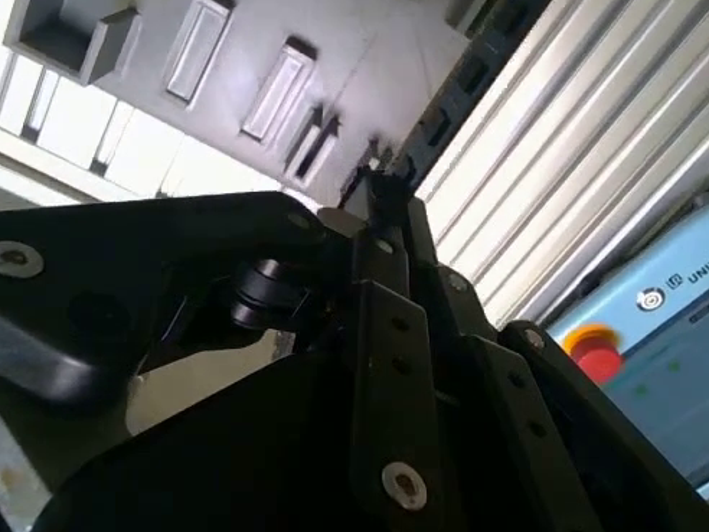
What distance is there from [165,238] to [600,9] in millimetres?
285

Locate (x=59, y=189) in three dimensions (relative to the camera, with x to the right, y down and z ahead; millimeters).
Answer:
(-175, -45, 338)

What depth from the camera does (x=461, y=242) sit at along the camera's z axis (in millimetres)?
363

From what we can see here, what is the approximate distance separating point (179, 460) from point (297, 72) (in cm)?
25.6

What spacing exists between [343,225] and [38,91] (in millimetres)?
263

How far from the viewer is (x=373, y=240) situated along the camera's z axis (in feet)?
0.394

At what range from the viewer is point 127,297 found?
76mm

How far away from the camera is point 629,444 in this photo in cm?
9.3

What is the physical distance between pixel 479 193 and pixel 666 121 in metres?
0.115

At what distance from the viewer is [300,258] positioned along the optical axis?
0.105 meters

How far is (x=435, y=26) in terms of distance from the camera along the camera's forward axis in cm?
28.4

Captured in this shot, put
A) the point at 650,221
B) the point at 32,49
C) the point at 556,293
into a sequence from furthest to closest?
1. the point at 556,293
2. the point at 650,221
3. the point at 32,49

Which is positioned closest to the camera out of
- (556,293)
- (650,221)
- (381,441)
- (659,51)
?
(381,441)

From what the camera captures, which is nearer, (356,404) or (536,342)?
(356,404)

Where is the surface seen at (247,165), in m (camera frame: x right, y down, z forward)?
(-0.061, -0.058, 0.324)

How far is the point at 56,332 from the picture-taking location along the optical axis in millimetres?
67

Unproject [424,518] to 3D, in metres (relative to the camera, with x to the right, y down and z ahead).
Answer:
(0.007, 0.027, 0.062)

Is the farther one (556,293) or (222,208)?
(556,293)

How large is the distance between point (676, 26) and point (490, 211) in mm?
141

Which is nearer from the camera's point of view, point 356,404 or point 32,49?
point 356,404

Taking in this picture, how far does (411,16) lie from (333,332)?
0.754 feet

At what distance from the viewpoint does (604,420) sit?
9.7 cm

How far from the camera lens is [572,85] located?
1.015 ft
